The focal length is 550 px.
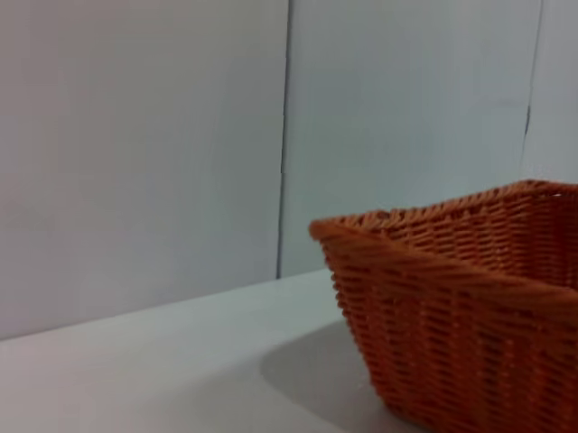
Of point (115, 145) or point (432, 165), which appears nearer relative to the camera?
point (115, 145)

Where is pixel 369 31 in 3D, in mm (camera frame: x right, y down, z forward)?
(93, -202, 594)

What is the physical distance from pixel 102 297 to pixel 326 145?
0.278 m

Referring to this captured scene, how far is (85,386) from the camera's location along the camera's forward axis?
38.6 centimetres

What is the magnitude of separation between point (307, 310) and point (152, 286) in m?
0.150

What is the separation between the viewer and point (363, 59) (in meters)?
0.599

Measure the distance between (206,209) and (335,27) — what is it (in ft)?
0.753

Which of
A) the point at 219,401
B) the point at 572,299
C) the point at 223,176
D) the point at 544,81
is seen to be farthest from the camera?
the point at 544,81

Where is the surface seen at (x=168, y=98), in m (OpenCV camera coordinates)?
(-0.099, -0.104, 0.478)

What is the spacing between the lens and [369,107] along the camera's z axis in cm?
62.3

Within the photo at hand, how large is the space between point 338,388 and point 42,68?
32.1cm

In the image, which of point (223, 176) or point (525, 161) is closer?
point (223, 176)

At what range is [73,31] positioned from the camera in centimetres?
41.9

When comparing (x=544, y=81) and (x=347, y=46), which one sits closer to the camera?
(x=347, y=46)

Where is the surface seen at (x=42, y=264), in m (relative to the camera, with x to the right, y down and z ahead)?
(-0.193, 0.037, 0.447)

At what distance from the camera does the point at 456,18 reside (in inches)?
26.55

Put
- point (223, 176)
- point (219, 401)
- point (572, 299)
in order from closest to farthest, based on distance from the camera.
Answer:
1. point (572, 299)
2. point (219, 401)
3. point (223, 176)

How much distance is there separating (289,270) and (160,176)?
198mm

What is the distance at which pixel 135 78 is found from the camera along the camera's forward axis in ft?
1.496

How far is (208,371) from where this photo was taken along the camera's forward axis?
0.414m

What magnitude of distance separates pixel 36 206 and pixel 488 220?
0.377m

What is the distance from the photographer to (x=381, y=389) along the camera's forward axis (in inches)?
14.48

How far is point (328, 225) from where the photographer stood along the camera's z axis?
346 millimetres
